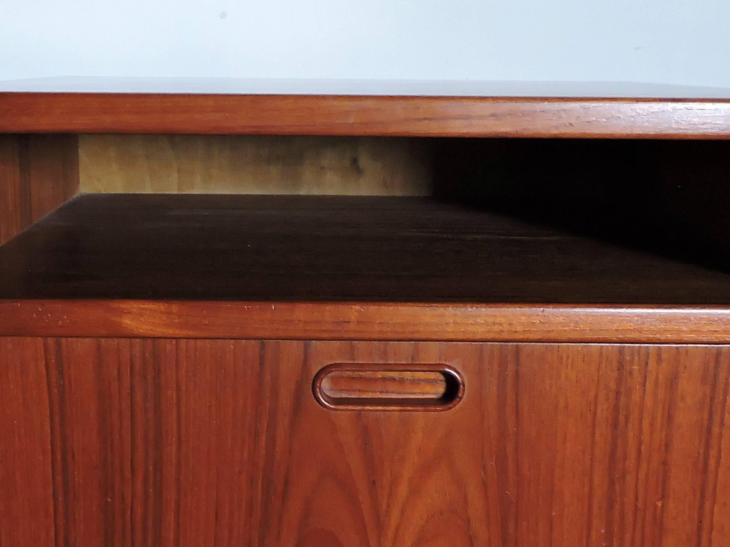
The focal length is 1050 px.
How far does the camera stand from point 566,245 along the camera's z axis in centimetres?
69

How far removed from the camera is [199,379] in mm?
496

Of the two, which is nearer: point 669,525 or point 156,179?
point 669,525

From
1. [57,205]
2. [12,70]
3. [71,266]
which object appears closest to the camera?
[71,266]

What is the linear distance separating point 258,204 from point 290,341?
397 millimetres

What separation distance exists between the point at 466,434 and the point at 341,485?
7 cm

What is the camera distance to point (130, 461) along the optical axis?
50 cm

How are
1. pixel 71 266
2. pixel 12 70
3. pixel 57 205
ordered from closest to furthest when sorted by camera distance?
pixel 71 266 < pixel 57 205 < pixel 12 70

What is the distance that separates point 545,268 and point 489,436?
0.13m

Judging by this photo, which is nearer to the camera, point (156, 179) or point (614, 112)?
point (614, 112)

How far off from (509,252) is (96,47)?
2.08 ft

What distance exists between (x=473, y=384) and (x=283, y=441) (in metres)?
0.10

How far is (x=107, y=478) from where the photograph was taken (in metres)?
0.50

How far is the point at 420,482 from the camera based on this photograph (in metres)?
0.52

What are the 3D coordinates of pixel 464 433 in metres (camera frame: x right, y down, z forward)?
(0.05, 0.08, 0.51)

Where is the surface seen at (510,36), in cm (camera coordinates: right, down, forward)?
(15, -25, 117)

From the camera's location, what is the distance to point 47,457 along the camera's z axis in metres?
0.50

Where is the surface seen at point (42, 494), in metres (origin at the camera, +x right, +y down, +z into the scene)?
(-0.16, 0.11, 0.50)

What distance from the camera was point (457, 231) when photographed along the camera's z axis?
741 millimetres

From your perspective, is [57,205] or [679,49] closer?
[57,205]

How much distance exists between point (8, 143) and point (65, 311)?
0.72 feet

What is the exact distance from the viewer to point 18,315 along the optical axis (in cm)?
48

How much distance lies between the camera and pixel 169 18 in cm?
112
